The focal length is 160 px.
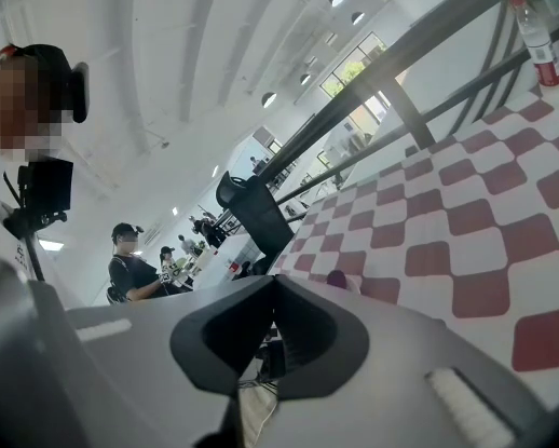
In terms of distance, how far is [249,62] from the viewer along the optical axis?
2994 mm

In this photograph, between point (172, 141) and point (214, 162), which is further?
point (214, 162)

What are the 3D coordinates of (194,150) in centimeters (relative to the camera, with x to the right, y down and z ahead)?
(-243.8, -203.8, 401.2)

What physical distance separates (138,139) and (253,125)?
363.8 centimetres

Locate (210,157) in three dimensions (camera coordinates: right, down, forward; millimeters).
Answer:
(-2135, -2028, 4516)

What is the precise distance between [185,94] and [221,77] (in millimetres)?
1084

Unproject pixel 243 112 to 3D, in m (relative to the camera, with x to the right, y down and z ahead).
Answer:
(-1.201, -3.635, 4.525)

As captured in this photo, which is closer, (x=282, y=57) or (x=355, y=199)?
(x=355, y=199)

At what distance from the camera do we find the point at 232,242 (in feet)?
5.44

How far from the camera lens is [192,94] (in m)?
2.82

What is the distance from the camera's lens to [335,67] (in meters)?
4.00

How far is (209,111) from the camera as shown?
369.0cm

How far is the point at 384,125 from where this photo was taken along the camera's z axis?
4.470 ft

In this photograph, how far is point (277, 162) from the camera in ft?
2.63

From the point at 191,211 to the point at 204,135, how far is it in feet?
8.38

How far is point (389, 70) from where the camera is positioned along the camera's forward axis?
299 millimetres

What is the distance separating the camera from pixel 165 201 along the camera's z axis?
165.53 inches

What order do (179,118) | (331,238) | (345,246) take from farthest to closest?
(179,118)
(331,238)
(345,246)

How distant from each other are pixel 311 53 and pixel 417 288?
691.8 centimetres

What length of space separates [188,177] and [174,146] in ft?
3.48

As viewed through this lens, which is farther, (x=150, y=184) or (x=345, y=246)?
(x=150, y=184)

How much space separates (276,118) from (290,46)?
8.200ft

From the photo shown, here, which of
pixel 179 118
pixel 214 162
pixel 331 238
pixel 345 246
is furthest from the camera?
pixel 214 162
